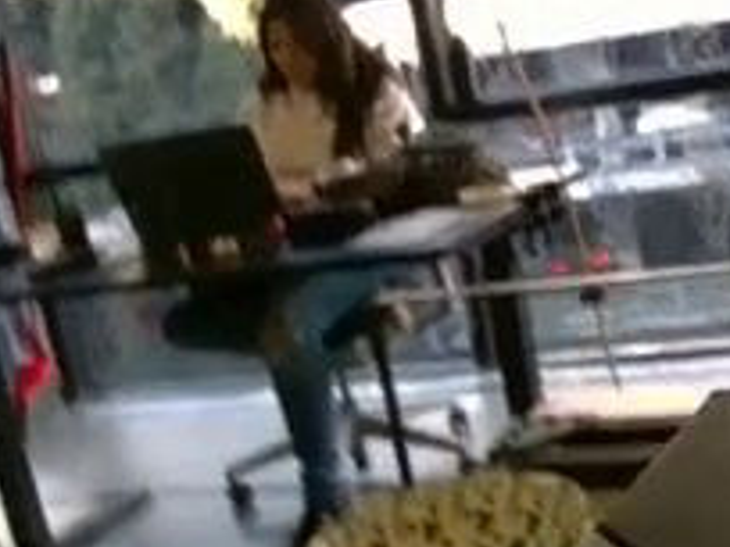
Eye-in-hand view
<question>What is the depth separation between the spot at pixel 721,105 and the spot at pixel 23,84, the farther of the two, in centimetres?</question>
<answer>86</answer>
<question>Is the spot at pixel 277,423 nearer than 200 centimetres to the camera or not? (yes/no)</question>
<answer>No</answer>
<question>Estimate the camera's range to the spot at pixel 187,495. Answer in centimetres.</question>
<answer>319</answer>
